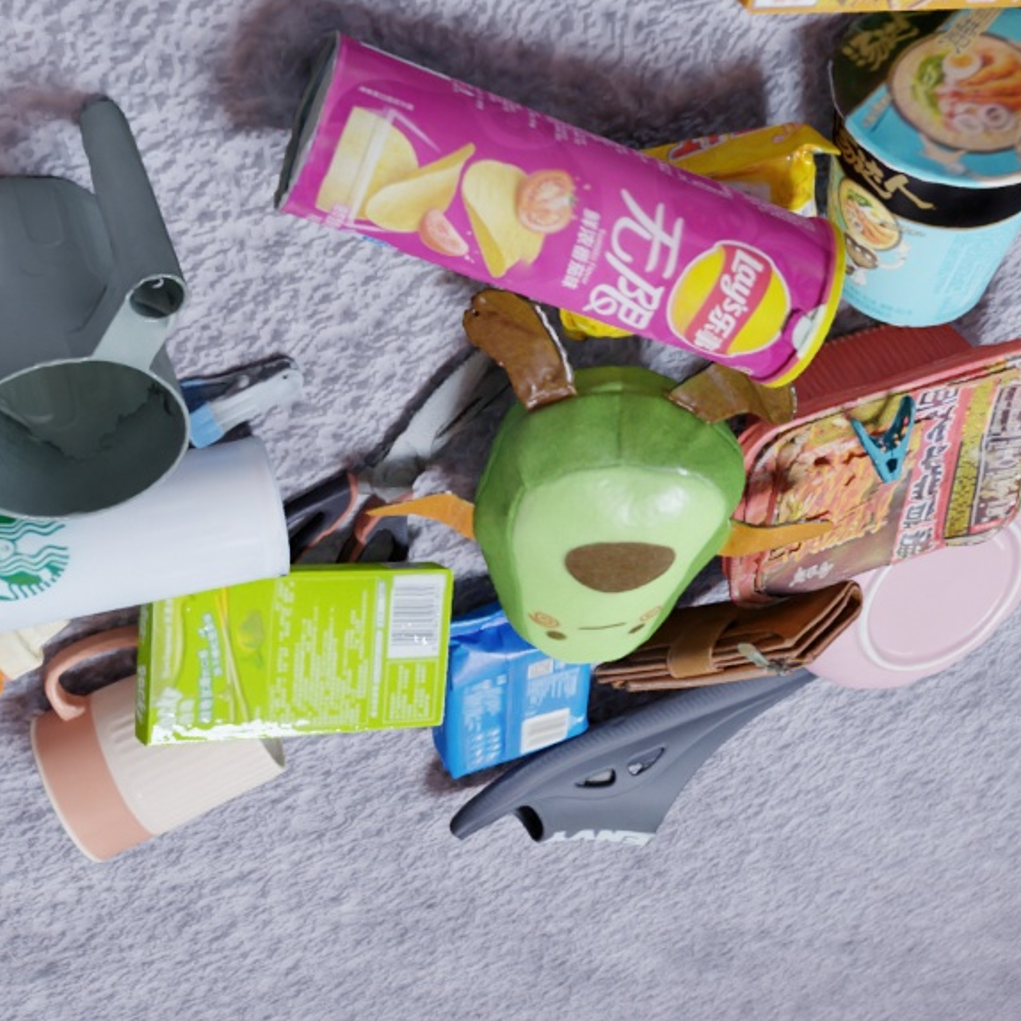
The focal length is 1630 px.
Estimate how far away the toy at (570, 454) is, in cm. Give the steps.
Edges: (505, 371), (827, 528)
Actual size parallel to the image plane ≈ 17.2 cm
Size in pixels = sqrt((827 - 505)^2 + (528 - 371)^2) = 358 px
Depth = focal length * actual size / size in pixels = 1630 * 17.2 / 358 = 78.3 cm
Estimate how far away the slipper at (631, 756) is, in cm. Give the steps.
Edges: (459, 837), (810, 674)
Actual size parallel to the image plane ≈ 25.0 cm
Size in pixels = sqrt((810 - 459)^2 + (837 - 674)^2) = 387 px
Depth = focal length * actual size / size in pixels = 1630 * 25.0 / 387 = 105.3 cm
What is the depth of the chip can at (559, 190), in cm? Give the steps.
Edges: (303, 122), (833, 323)
Actual size parallel to the image plane ≈ 21.7 cm
Size in pixels = sqrt((833 - 303)^2 + (323 - 122)^2) = 567 px
Depth = focal length * actual size / size in pixels = 1630 * 21.7 / 567 = 62.4 cm
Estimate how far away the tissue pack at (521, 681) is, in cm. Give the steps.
Edges: (492, 603), (492, 768)
Actual size parallel to the image plane ≈ 9.6 cm
Size in pixels = 768 - 603 = 165 px
Depth = focal length * actual size / size in pixels = 1630 * 9.6 / 165 = 94.8 cm
